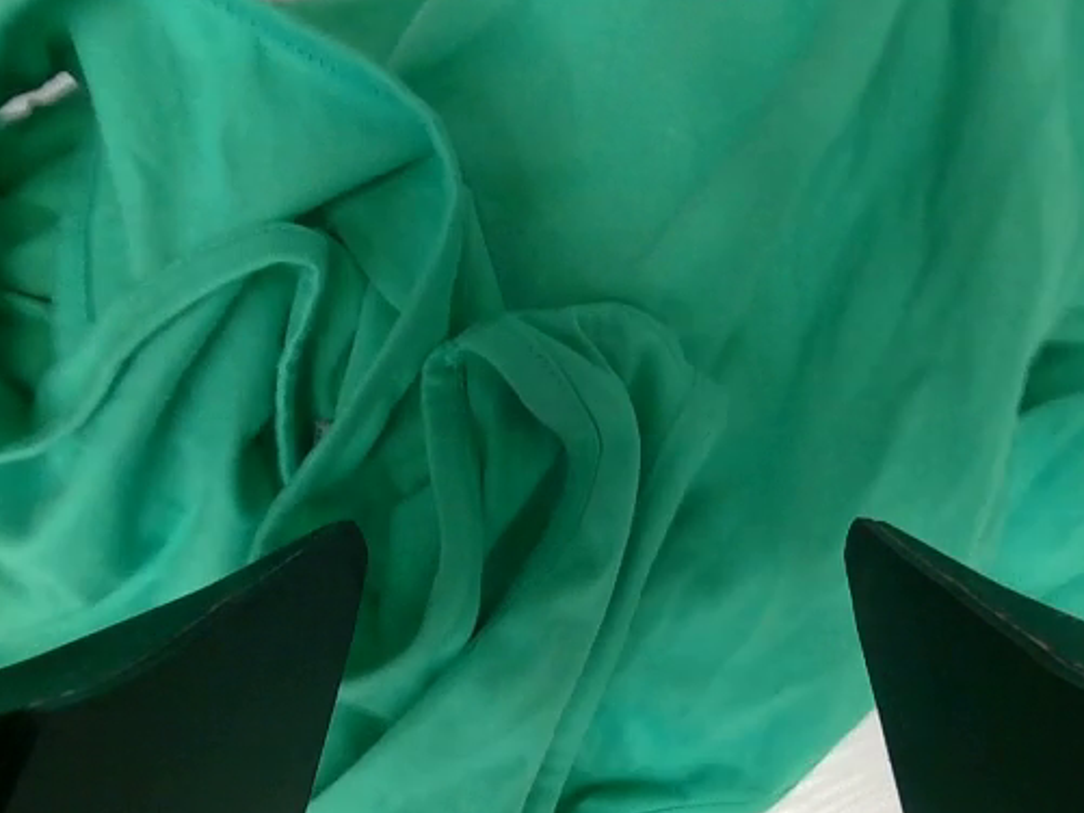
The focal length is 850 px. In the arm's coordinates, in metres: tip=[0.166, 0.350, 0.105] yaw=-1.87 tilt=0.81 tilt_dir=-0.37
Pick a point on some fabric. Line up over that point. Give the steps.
Fabric: at (598, 256)
Spot straight below the gripper: (593, 522)
Offset right in the picture ≈ 0.003 m
Offset up in the picture ≈ 0.057 m
Picture right, in the arm's axes = (cos(yaw), sin(yaw)) = (cos(-1.87), sin(-1.87)) = (-0.295, -0.956)
Picture up, in the arm's axes = (-sin(yaw), cos(yaw)) = (0.956, -0.295)
Move = offset right * picture right + offset up * picture up = 0.003 * (-0.295, -0.956) + 0.057 * (0.956, -0.295) = (0.054, -0.020) m
Target = tip + move = (0.166, 0.350) + (0.054, -0.020) = (0.220, 0.330) m
Distance to move = sqrt(0.054^2 + (-0.020)^2) = 0.058 m
Lined up before moving (within 0.02 m)? 0.058 >= 0.02, so no
